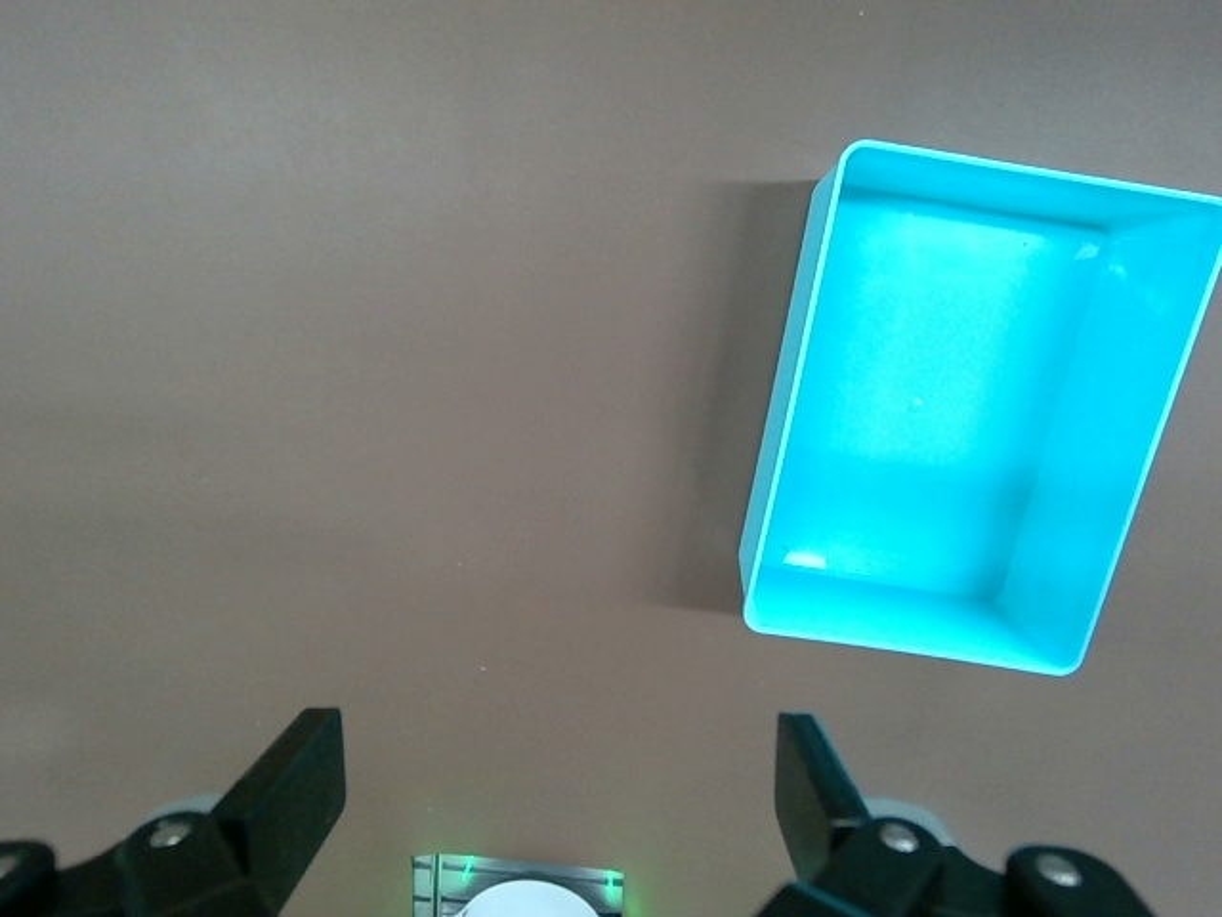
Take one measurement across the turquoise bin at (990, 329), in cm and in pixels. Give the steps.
True size ≈ 31.5 cm
Edge pixels: (929, 653), (1029, 166)
Size in the image = √((1029 - 929)² + (653 - 166)²) = 497 px
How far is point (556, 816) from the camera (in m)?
0.671
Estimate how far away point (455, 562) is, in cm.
61.2
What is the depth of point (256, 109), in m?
0.529
